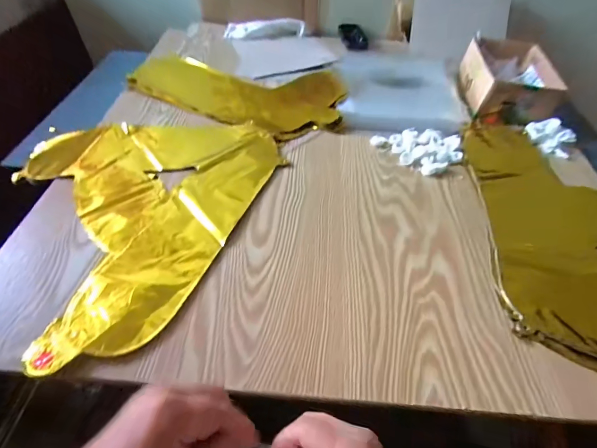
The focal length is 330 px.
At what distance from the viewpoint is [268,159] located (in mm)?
514

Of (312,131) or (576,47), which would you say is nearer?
(312,131)

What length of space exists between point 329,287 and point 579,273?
0.316 metres

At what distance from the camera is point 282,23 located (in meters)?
0.818

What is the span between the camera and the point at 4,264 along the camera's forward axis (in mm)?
380

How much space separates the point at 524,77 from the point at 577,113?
211 mm

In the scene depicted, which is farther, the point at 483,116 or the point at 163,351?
the point at 483,116

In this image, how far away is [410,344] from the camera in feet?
1.105

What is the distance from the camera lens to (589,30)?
687mm

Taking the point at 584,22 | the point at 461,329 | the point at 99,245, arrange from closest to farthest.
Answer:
1. the point at 461,329
2. the point at 99,245
3. the point at 584,22

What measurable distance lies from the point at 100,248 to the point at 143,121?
270mm

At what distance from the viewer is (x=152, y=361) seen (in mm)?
316

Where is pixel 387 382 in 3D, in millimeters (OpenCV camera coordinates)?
(83, 147, 312)

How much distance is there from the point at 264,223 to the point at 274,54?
0.508 m

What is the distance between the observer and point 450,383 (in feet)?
1.029

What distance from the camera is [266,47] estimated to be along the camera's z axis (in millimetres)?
776

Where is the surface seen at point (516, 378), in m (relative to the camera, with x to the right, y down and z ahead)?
(0.208, 0.147, 0.320)

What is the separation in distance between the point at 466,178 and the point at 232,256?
0.365m

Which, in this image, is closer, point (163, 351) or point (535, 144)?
point (163, 351)

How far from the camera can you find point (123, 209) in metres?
0.440

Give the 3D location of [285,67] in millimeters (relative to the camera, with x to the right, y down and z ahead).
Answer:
(-30, -348, 745)

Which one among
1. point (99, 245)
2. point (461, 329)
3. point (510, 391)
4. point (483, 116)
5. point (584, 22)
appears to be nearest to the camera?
point (510, 391)

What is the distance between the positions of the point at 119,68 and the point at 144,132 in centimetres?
28.9
